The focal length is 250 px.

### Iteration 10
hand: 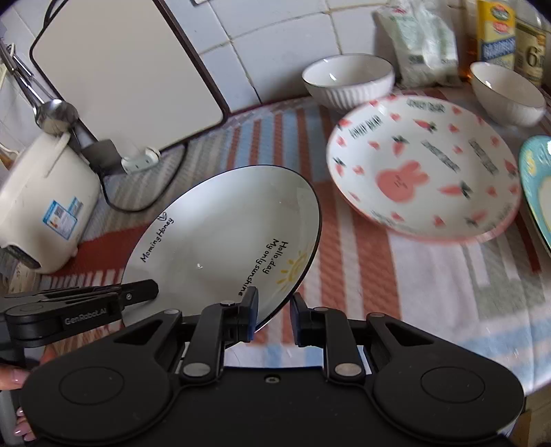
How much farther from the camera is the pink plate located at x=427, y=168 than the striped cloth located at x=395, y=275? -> It's 3.2 centimeters deeper.

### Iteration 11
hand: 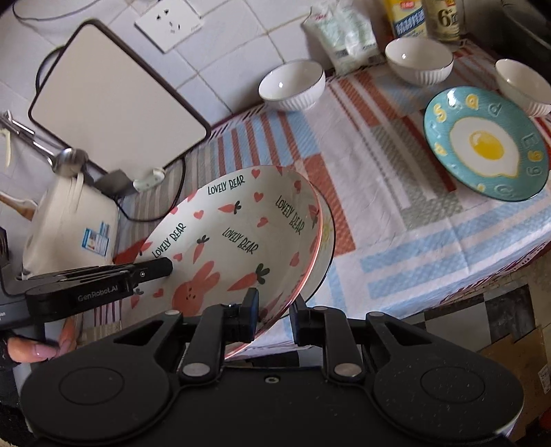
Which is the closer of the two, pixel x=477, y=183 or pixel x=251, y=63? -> It looks like pixel x=477, y=183 is nearer.

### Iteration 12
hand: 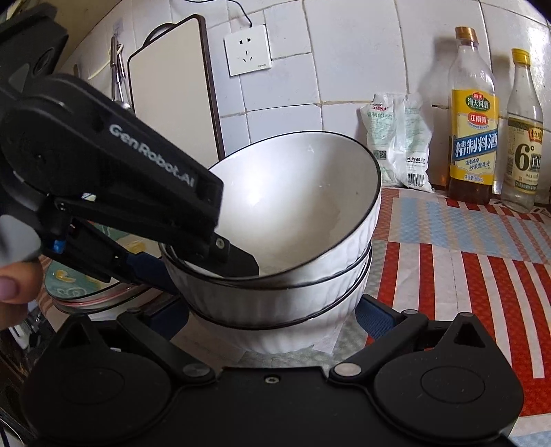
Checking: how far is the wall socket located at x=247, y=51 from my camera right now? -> It's roughly 37.4 centimeters from the lens.
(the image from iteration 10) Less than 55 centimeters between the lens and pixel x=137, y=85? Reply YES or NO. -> YES
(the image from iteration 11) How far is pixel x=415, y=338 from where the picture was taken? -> I'd say 7.0 centimeters.
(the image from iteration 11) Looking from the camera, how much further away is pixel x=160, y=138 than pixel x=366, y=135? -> Pixel x=160, y=138 sits 13.1 centimeters further back.
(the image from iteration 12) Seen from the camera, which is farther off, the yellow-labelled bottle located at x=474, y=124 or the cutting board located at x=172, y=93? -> The cutting board is the more distant one.
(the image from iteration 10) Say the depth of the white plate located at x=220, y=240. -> About 21.6 centimeters.
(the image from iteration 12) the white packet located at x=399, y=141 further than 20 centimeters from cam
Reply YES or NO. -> YES
